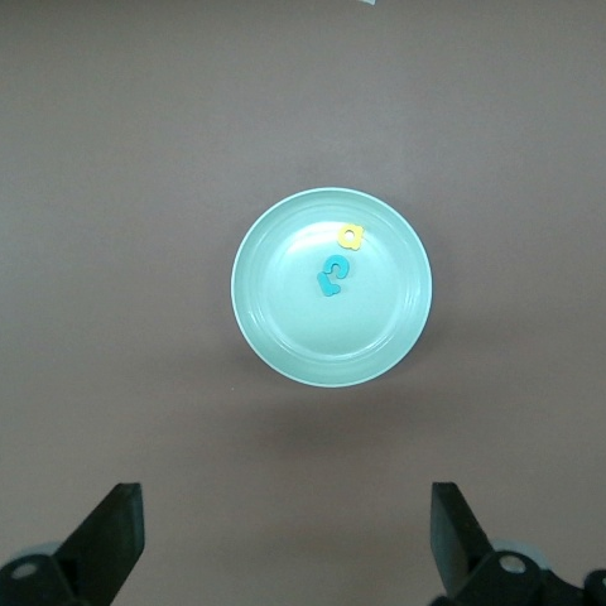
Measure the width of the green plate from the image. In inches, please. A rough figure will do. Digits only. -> 8
